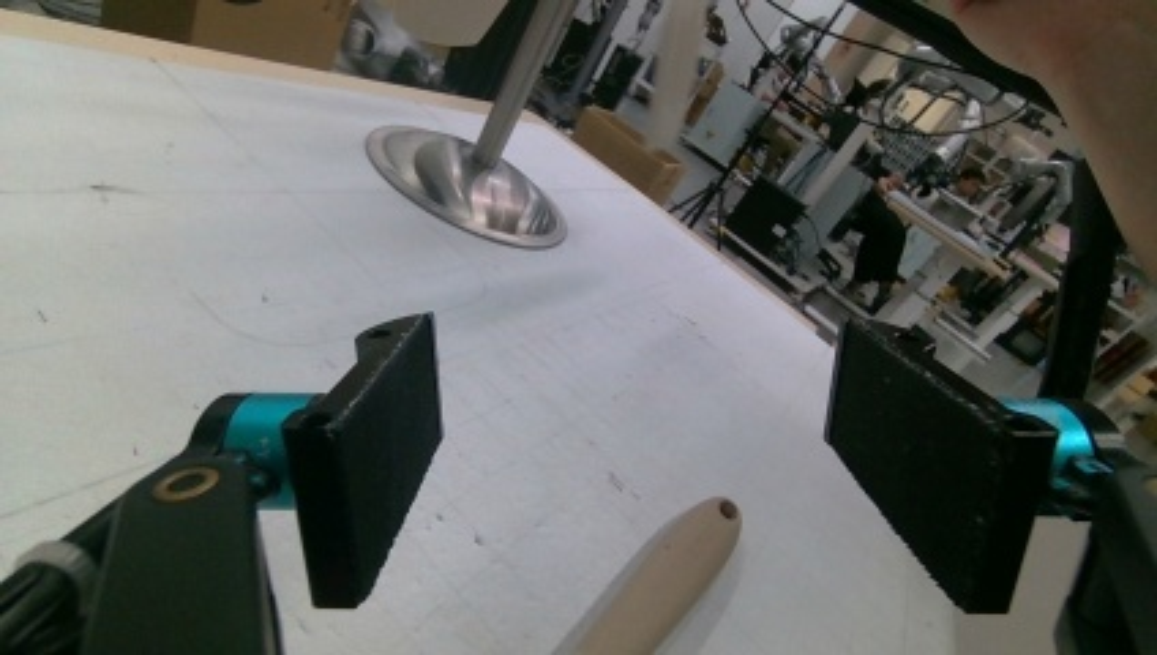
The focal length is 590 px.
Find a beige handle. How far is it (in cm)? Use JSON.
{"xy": [680, 558], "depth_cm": 20.7}
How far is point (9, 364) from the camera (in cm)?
15.8
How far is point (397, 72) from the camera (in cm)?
226.9
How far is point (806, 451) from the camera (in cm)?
35.7
